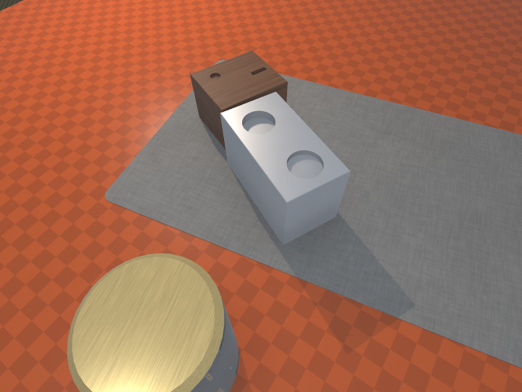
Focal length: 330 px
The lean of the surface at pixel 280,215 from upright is 0 degrees.
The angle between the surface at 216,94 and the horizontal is 0 degrees.
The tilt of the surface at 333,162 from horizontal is 0 degrees.
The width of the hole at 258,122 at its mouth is 3 cm.
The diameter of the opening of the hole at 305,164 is 3 cm.
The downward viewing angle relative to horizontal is 55 degrees.
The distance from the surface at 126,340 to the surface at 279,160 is 17 cm.
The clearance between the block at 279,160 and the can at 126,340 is 8 cm.
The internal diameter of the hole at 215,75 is 1 cm.
